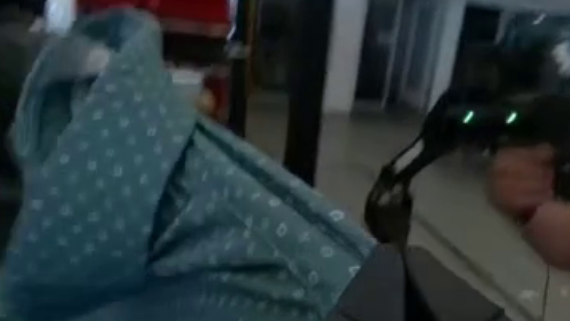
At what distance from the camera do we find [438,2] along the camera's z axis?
516.6 centimetres

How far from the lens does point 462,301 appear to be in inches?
2.97

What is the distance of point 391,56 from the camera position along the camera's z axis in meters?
5.353

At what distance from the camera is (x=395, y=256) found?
0.325ft

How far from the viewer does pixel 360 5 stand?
527.7 centimetres

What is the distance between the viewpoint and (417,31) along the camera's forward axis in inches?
207.11

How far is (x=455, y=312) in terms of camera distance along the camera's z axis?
72 mm

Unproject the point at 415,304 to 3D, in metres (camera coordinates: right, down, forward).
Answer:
(0.022, 0.024, 0.083)

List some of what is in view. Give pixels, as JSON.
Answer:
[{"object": "dotted cloth", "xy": [157, 238]}]

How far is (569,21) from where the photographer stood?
4.883 metres

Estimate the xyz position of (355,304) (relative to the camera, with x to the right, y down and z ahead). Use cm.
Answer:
(1.1, 2.2, 7.7)

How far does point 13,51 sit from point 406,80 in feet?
16.922
